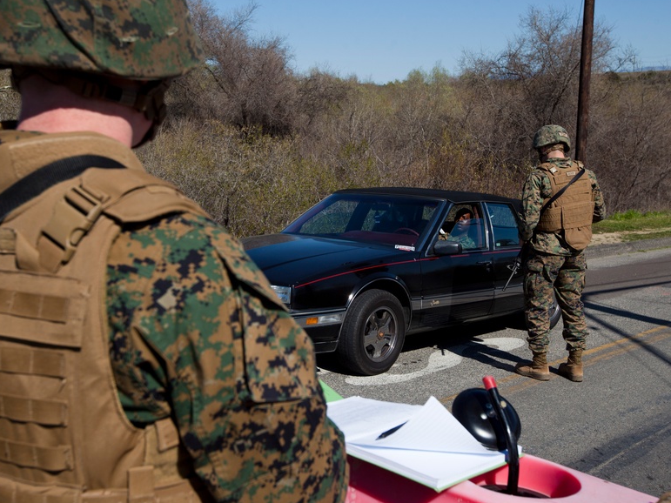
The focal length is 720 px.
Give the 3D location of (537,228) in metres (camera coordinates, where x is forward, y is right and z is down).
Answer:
(6.22, 1.74, -0.20)

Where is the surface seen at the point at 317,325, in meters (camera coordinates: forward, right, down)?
(5.84, -0.15, 0.60)

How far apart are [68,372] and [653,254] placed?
51.0 feet

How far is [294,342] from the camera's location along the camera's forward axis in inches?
49.7

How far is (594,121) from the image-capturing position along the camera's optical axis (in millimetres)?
22851

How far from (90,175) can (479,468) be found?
1.38 m

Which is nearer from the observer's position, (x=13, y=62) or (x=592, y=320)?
(x=13, y=62)

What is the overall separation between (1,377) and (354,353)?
16.1ft

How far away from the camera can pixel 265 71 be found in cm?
2519

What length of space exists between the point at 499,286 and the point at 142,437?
6.55 meters

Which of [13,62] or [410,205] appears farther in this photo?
[410,205]

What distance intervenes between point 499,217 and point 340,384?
2.87 meters

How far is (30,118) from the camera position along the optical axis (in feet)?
4.38

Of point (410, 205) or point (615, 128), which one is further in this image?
point (615, 128)

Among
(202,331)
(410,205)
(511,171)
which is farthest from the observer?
(511,171)

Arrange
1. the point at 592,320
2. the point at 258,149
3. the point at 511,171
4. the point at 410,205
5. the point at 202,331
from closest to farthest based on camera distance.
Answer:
the point at 202,331 < the point at 410,205 < the point at 592,320 < the point at 258,149 < the point at 511,171

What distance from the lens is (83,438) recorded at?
116 centimetres

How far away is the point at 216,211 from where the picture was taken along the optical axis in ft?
37.0

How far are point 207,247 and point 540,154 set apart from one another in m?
5.59

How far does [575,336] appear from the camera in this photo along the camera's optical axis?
6.23m

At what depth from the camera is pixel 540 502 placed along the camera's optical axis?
205cm

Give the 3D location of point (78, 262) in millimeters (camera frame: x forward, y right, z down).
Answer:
(1158, -415, 18)

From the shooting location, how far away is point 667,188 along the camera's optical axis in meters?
24.5
